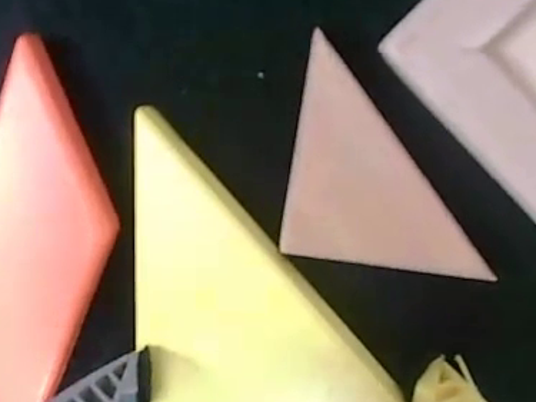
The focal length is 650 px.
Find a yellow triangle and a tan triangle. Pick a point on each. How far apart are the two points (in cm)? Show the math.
Yellow triangle: at (270, 395), depth ≈ 11.1 cm
Tan triangle: at (362, 203), depth ≈ 9.9 cm
Offset across the image ≈ 3.4 cm
Depth offset = 11.1 - 9.9 = 1.2 cm
Total distance = √(offset across the image² + depth offset²) = √(3.4² + 1.2²) = 3.6 cm
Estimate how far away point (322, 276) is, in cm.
10.6
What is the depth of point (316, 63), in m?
0.095
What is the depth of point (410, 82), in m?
0.094
